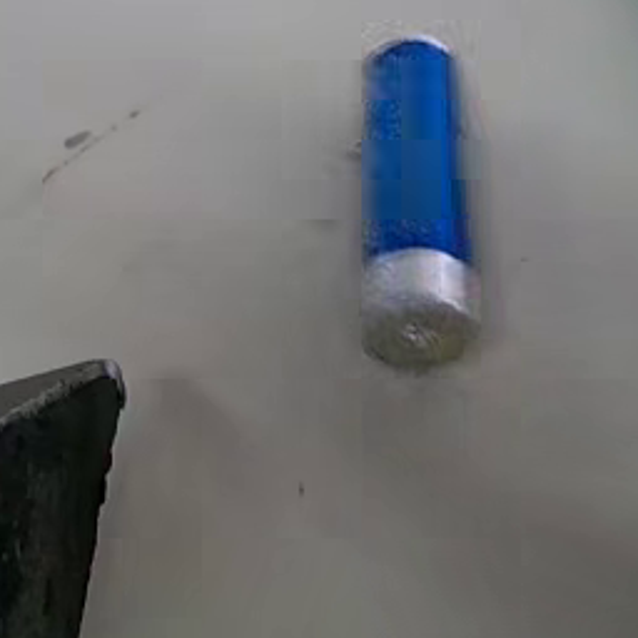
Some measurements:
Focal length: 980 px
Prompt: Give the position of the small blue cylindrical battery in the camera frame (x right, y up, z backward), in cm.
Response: (0.6, 0.6, -11.3)

